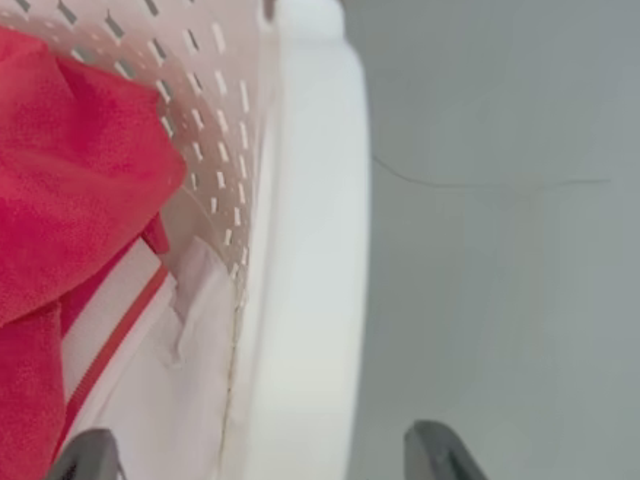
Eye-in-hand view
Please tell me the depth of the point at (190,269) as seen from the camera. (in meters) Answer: about 0.175 meters
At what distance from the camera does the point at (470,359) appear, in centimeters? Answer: about 21.7 centimeters
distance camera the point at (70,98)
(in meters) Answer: about 0.157 meters
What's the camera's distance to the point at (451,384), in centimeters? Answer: about 21.5 centimeters
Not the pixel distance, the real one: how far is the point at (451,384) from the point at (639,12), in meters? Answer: about 0.134 meters
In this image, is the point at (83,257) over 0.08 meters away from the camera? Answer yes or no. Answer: yes
